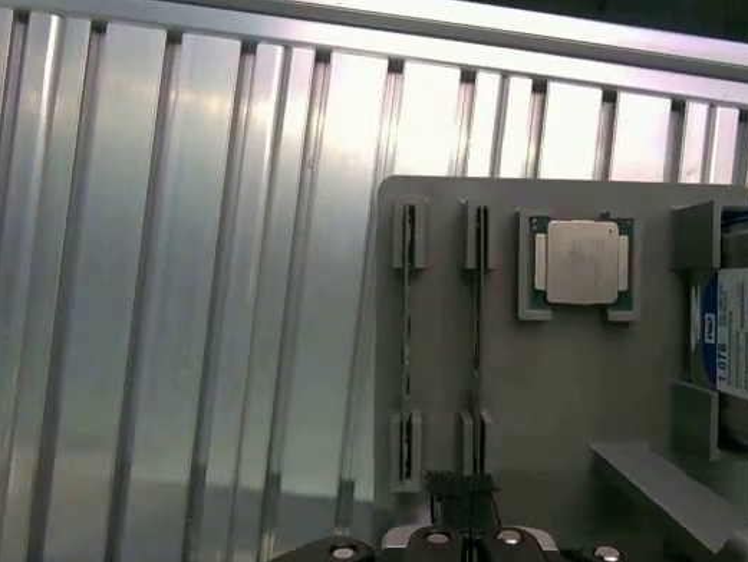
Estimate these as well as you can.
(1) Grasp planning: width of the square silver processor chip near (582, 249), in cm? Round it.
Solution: My estimate is 4 cm.
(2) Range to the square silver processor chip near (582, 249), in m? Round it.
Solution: The square silver processor chip near (582, 249) sits about 0.29 m away.
